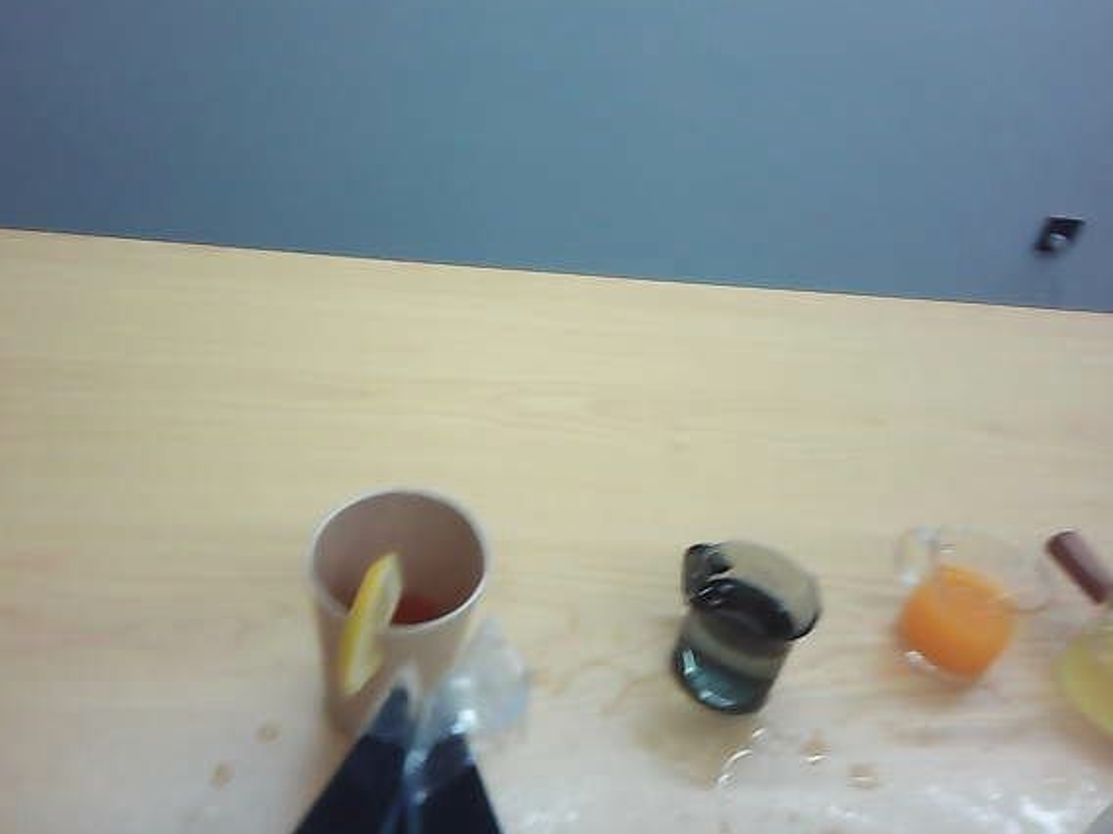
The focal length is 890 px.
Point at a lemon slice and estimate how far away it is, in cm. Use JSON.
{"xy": [379, 592], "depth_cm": 31.5}
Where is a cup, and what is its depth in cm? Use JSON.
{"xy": [976, 582], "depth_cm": 46.7}
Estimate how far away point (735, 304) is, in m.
0.77
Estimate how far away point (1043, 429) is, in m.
0.67
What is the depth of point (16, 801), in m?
0.35
